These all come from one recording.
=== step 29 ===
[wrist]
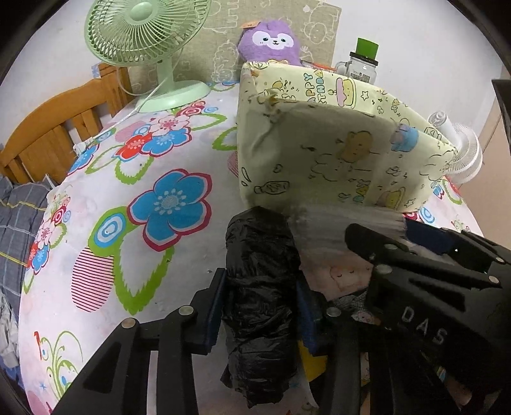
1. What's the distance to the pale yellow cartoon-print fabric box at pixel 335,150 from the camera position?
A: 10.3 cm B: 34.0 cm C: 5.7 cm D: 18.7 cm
A: 10.3 cm
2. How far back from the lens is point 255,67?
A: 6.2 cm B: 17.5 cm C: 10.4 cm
B: 17.5 cm
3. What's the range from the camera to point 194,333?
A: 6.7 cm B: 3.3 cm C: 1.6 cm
A: 6.7 cm
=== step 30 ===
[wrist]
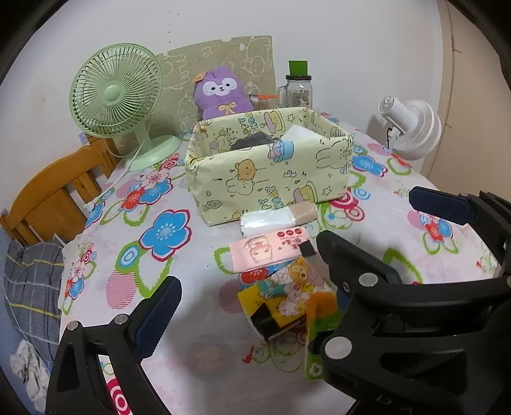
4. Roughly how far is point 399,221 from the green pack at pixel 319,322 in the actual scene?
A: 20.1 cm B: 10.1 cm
A: 20.1 cm
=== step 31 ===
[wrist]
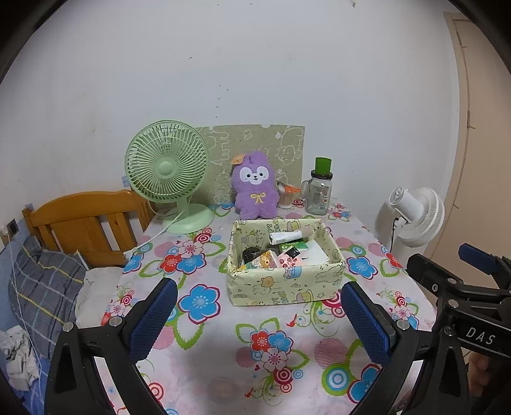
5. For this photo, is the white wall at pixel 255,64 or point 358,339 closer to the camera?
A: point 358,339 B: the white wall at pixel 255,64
A: point 358,339
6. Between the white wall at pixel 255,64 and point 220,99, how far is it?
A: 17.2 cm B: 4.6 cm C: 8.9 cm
A: 17.2 cm
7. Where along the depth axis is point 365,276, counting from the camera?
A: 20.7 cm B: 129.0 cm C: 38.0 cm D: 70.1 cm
C: 38.0 cm
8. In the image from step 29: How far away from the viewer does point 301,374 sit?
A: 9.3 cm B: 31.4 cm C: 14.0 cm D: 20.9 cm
A: 9.3 cm
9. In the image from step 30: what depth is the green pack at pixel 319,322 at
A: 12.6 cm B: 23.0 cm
A: 12.6 cm
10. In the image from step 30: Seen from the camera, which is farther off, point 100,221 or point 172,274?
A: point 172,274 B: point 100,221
B: point 100,221
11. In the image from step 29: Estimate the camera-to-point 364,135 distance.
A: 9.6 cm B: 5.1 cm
A: 9.6 cm
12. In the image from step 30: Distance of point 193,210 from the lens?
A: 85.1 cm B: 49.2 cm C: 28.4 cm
C: 28.4 cm
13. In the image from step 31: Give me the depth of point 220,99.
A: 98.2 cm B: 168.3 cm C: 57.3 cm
C: 57.3 cm
